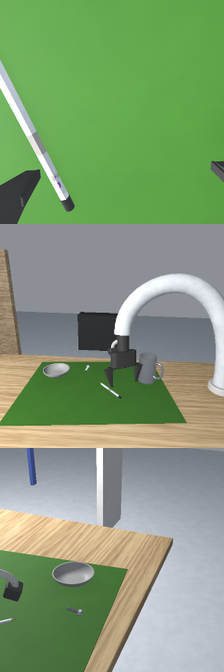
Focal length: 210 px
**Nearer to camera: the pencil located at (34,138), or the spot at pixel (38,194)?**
the pencil located at (34,138)

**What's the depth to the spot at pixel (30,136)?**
11.7 cm

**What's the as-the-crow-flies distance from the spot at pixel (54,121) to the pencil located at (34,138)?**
1.4 cm

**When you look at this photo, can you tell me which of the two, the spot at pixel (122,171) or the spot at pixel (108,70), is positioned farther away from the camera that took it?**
the spot at pixel (122,171)

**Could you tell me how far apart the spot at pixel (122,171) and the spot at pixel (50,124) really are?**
5.6 cm

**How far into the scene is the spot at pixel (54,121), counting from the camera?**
12.1 cm

